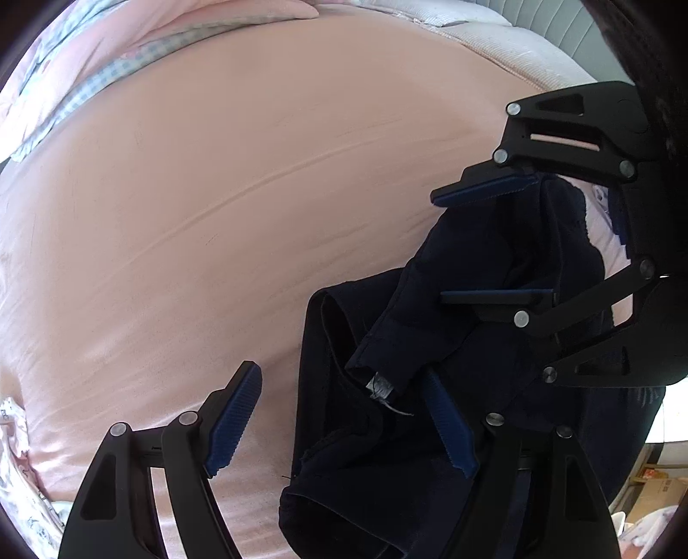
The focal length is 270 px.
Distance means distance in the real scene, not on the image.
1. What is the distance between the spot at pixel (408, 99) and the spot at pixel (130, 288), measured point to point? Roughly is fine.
It comes to 10 inches.
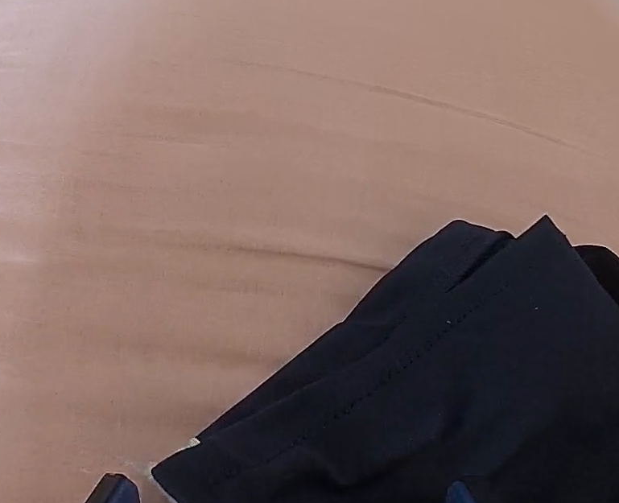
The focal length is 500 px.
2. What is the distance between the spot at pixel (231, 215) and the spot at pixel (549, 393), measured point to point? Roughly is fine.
It comes to 4 inches.
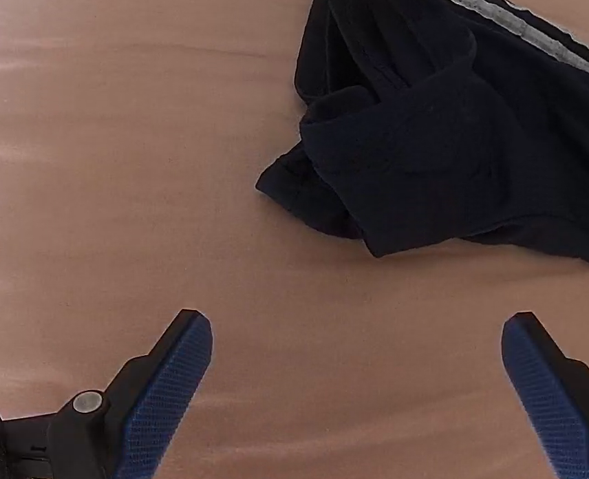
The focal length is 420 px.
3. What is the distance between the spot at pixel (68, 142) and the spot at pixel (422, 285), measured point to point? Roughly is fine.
It comes to 6 inches.
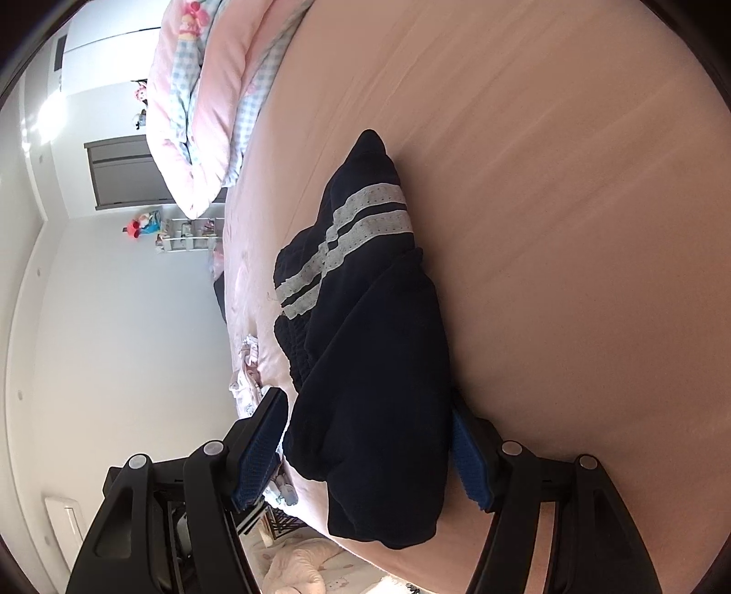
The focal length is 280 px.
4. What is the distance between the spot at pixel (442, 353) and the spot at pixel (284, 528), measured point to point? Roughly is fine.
It comes to 72 inches.
